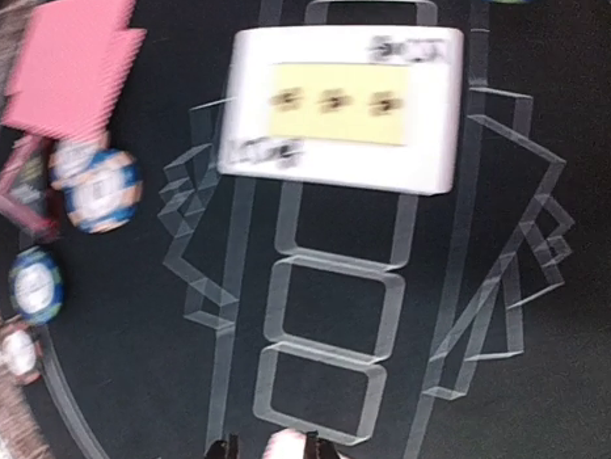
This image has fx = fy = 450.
The point at column 526, row 417 lies at roughly 0.14 meters from the camera.
The estimated distance from the point at column 129, row 22 to the point at column 176, row 374 is 0.18 meters.
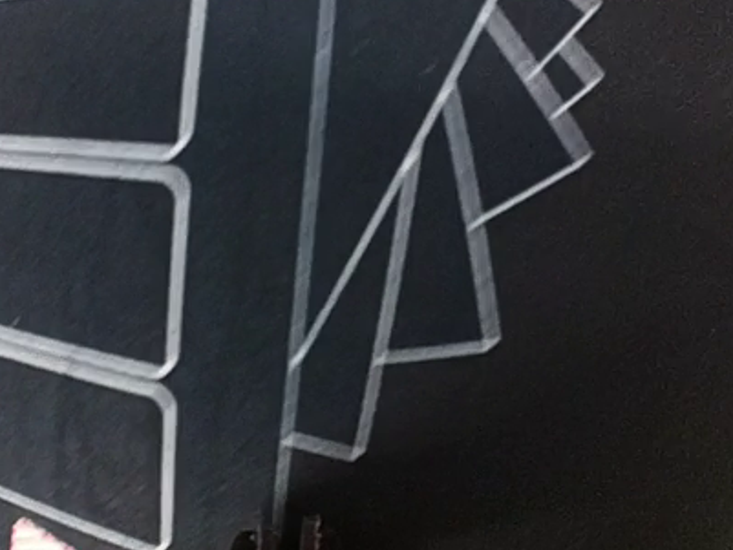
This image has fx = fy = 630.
The point at column 684, row 116 lies at roughly 0.08 meters from the camera.
The estimated distance from the point at column 527, row 48 to the point at column 103, row 185 is 0.07 meters.
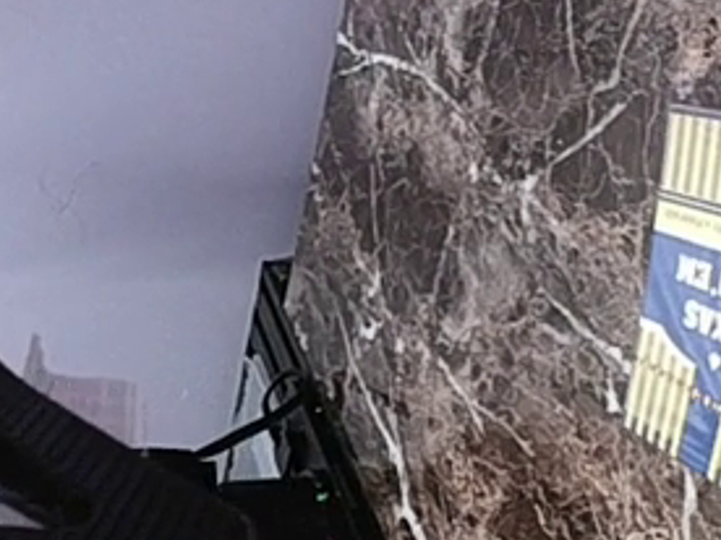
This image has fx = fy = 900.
The point at column 372, row 152 lies at roughly 0.46 meters from the camera.
The estimated distance from the point at column 656, row 465 to the point at column 189, row 191 is 0.41 meters.
